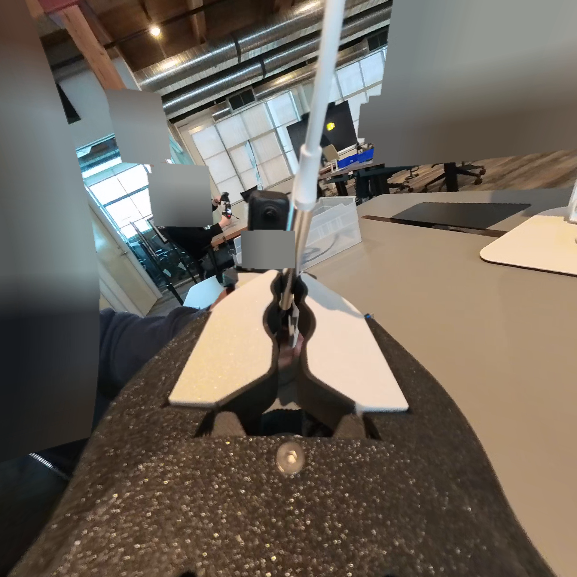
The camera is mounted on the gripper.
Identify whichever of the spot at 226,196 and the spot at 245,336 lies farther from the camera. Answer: The more distant is the spot at 226,196.
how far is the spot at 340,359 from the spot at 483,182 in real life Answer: ~12.3 feet
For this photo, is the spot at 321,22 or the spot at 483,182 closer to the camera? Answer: I'd say the spot at 483,182.
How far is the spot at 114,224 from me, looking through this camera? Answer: Roughly 12.7 feet.
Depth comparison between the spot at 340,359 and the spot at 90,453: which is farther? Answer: It would be the spot at 340,359.
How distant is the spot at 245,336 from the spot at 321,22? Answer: Around 19.5 feet.
